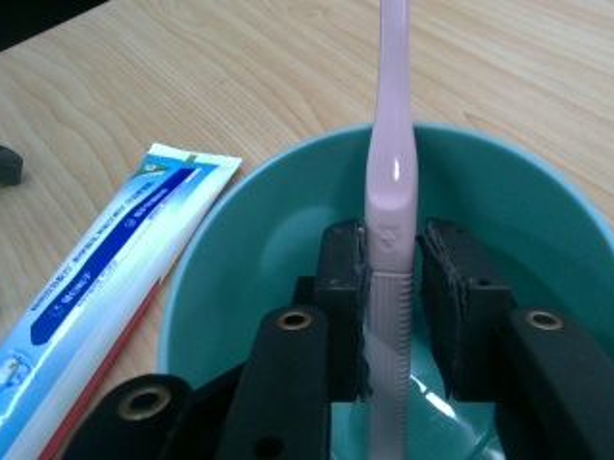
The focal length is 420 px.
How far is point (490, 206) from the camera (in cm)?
10.7
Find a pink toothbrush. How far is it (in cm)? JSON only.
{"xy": [392, 175], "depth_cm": 8.7}
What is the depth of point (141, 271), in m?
0.182
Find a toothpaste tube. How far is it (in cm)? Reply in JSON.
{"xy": [16, 407], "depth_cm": 14.4}
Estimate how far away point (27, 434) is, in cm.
14.5
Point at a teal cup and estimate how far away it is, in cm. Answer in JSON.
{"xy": [490, 188], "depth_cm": 10.3}
